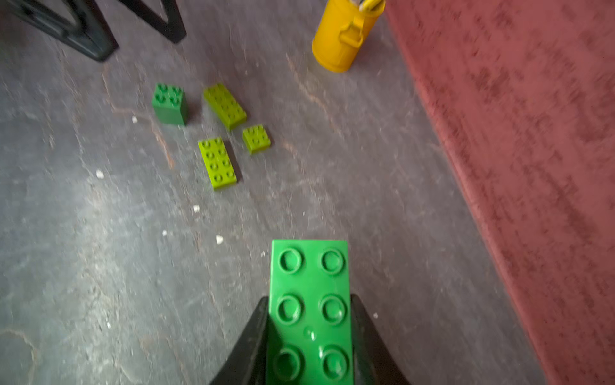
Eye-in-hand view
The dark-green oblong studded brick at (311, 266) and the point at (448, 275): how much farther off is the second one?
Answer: ~29 centimeters.
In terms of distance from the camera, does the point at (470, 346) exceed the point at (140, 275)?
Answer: Yes.
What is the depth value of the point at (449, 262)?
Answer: ~38 centimeters.
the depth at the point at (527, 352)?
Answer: ~37 centimeters.
